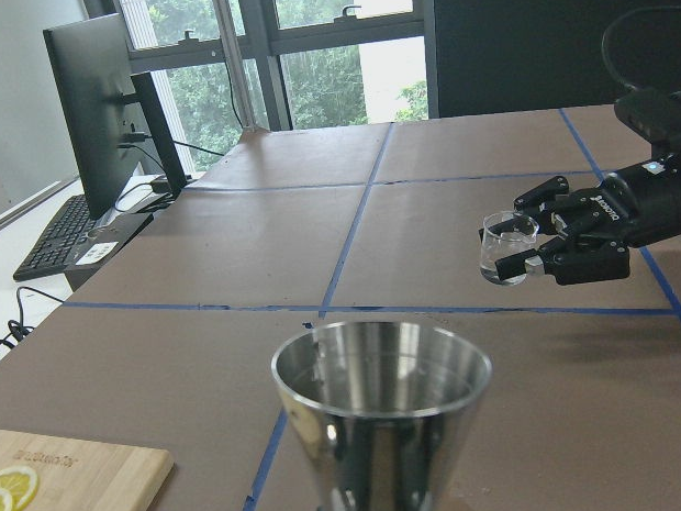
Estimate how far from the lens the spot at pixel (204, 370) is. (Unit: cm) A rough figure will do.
57 cm
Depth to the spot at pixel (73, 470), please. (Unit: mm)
451 mm
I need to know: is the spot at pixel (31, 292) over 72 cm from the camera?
Yes
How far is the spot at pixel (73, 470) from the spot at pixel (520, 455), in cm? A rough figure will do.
39 cm
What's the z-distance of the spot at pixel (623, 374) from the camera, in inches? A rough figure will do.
19 in
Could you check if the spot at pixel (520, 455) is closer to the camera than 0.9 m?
Yes
